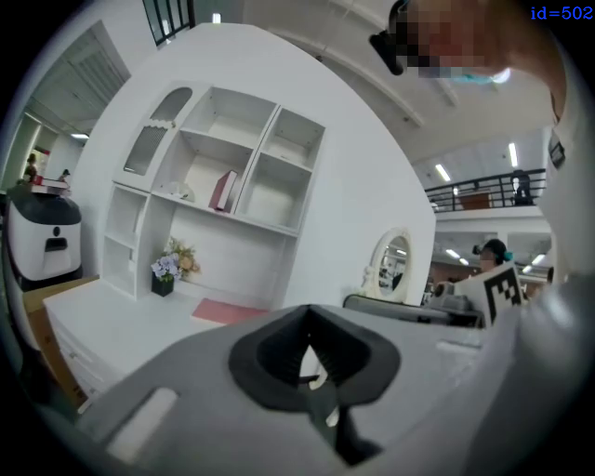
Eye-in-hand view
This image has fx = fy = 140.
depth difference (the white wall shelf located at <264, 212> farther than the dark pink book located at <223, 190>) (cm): 32
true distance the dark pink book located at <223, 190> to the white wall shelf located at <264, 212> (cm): 33
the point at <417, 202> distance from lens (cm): 129
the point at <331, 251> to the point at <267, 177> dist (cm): 63
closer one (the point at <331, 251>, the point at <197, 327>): point at <197, 327>
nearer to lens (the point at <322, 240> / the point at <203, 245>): point at <203, 245>
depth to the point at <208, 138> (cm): 49
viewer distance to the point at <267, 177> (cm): 80
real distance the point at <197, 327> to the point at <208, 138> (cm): 94
